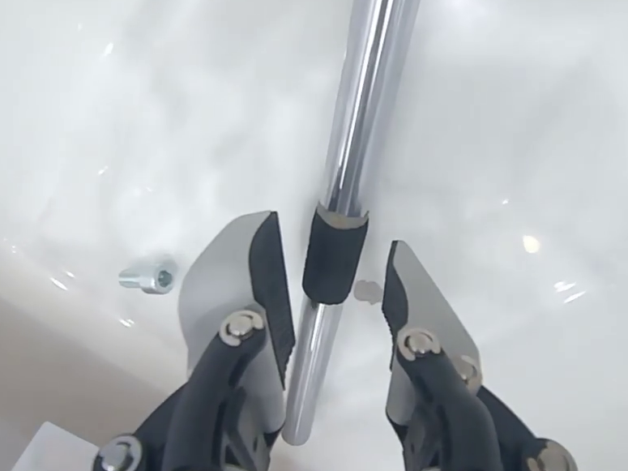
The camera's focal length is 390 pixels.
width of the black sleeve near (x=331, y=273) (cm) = 1.8
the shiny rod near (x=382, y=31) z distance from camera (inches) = 4.1
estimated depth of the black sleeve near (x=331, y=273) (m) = 0.137
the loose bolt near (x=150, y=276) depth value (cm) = 16.2
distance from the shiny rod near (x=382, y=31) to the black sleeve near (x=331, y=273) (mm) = 77
